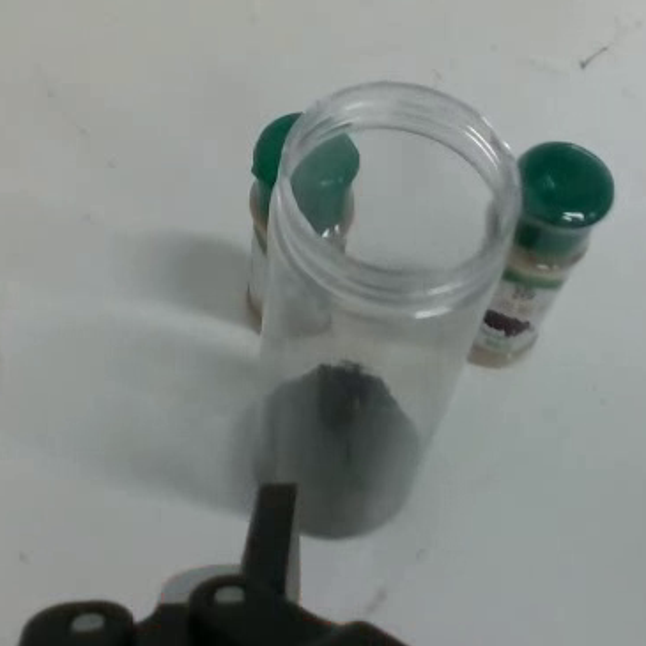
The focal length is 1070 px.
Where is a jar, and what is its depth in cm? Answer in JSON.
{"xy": [369, 331], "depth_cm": 27.7}
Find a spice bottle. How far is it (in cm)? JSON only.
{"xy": [565, 181], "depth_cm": 37.3}
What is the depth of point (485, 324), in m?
0.429
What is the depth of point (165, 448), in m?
0.419
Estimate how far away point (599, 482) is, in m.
0.433
